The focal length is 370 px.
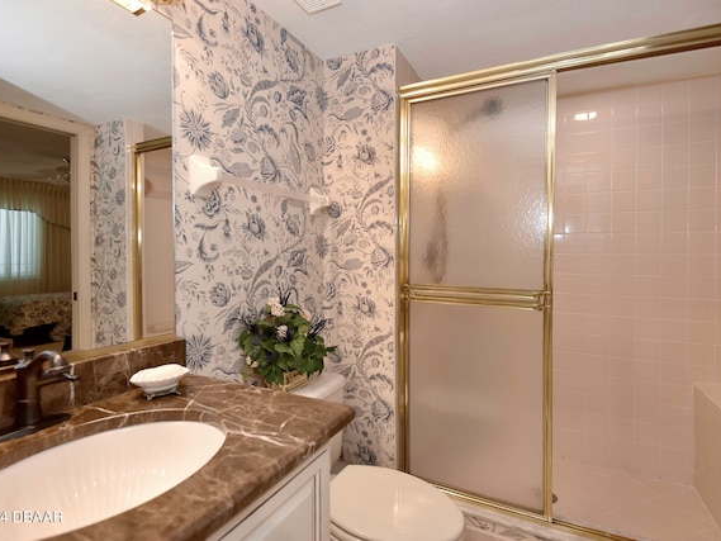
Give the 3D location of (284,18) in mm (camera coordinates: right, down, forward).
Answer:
(-320, -1067, 1577)

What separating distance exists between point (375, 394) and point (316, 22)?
5.64 feet

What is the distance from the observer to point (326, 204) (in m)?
1.79

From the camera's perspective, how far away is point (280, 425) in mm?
797

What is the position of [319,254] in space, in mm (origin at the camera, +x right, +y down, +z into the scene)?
(-206, -84, 1904)

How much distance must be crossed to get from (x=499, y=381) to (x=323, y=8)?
67.3 inches

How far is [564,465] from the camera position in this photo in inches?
88.3

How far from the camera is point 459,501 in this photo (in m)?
1.65

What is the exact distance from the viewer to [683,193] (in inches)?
79.9

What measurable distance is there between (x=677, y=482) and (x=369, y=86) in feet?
8.87

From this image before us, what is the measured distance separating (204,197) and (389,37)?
3.70 feet

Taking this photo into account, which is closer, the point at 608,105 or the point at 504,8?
the point at 504,8

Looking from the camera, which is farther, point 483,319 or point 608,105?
point 608,105

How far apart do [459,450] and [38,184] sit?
1783 mm

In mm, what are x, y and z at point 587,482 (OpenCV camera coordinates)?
(1284, 1197, 2075)

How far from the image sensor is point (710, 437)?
5.93ft

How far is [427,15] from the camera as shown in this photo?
1543 millimetres

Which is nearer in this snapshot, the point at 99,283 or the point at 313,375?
the point at 99,283

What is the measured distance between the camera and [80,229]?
3.19 ft

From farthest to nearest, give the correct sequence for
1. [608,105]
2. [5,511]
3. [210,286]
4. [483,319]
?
[608,105] → [483,319] → [210,286] → [5,511]

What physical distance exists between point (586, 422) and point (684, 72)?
2056 mm

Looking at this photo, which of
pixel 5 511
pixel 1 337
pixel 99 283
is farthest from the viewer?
pixel 99 283

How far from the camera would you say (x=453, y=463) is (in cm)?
171
